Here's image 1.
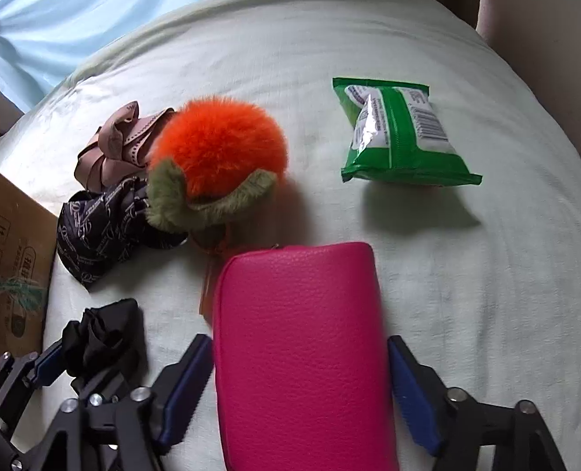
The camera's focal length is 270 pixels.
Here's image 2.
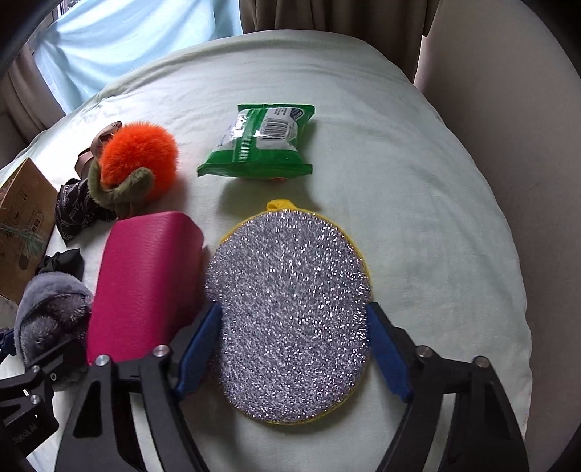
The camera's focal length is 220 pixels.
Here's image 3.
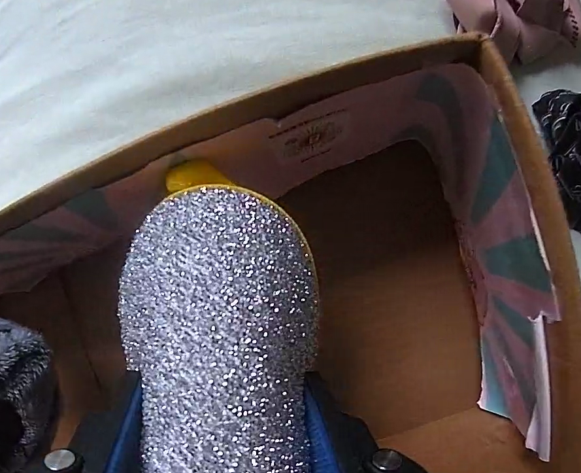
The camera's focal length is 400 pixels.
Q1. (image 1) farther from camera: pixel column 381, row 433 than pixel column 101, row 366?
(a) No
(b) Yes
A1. a

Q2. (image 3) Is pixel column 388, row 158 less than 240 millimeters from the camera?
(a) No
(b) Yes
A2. b

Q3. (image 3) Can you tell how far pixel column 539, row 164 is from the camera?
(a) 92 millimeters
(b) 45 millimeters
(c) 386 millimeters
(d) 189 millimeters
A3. a

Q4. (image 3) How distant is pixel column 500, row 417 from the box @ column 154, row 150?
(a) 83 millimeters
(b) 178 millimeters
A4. b

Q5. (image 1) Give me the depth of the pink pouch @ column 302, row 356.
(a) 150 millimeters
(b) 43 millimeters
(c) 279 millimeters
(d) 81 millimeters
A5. d

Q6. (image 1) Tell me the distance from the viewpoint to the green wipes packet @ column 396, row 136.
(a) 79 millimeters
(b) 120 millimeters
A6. b

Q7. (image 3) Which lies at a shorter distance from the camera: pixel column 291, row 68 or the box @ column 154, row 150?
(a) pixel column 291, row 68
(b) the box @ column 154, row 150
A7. b

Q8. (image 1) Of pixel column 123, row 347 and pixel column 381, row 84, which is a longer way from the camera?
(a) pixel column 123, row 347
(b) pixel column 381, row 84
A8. b

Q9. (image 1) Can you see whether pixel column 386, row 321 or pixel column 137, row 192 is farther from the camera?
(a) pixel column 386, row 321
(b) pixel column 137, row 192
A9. b

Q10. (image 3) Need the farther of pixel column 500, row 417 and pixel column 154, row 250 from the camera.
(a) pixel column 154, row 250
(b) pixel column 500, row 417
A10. b

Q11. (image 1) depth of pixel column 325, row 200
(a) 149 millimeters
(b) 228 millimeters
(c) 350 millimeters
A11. a

